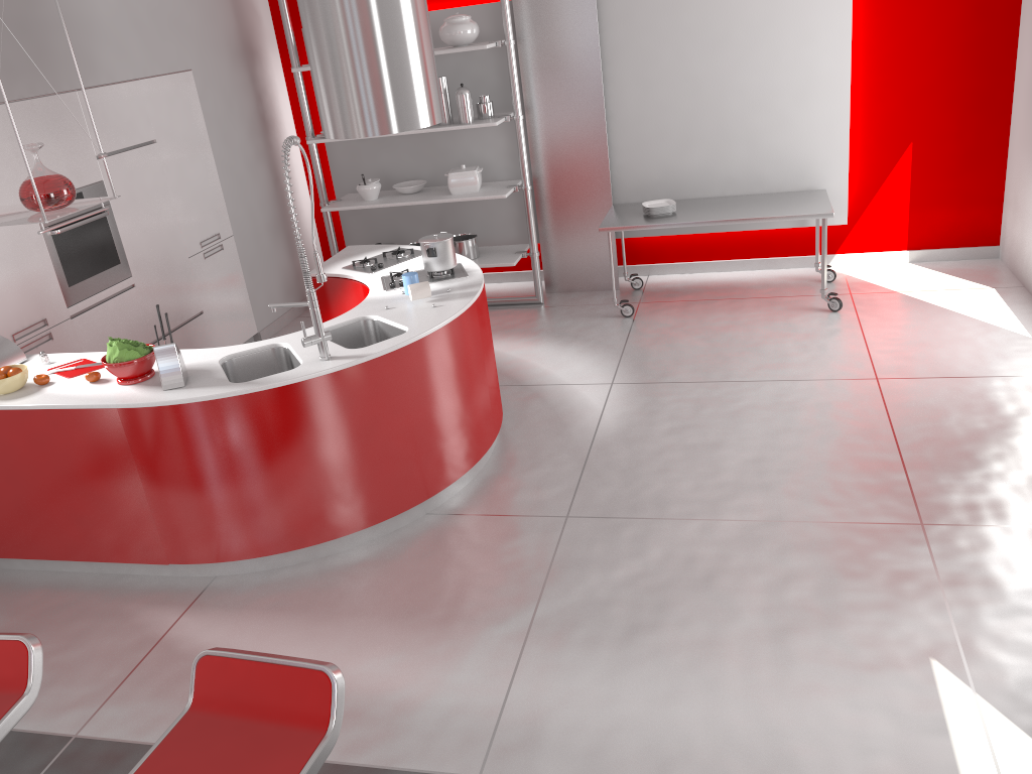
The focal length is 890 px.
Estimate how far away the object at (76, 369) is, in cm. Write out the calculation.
Edges: (48, 370), (103, 363)
True size ≈ 25.8 cm
Size in the image = √((103 − 48)² + (370 − 363)²) = 55 px
Depth = focal length × true size / size in the image = 890 × 25.8 / 55 = 417.5 cm
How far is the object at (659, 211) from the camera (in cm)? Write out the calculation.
Edges: (642, 211), (676, 210)
True size ≈ 23.7 cm
Size in the image = √((676 − 642)² + (211 − 210)²) = 34 px
Depth = focal length × true size / size in the image = 890 × 23.7 / 34 = 620.4 cm
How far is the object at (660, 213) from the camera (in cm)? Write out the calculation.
Edges: (642, 214), (675, 210)
True size ≈ 23.5 cm
Size in the image = √((675 − 642)² + (214 − 210)²) = 33 px
Depth = focal length × true size / size in the image = 890 × 23.5 / 33 = 633.8 cm
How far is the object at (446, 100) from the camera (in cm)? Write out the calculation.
Edges: (442, 76), (449, 124)
True size ≈ 35.5 cm
Size in the image = √((449 − 442)² + (124 − 76)²) = 49 px
Depth = focal length × true size / size in the image = 890 × 35.5 / 49 = 644.8 cm
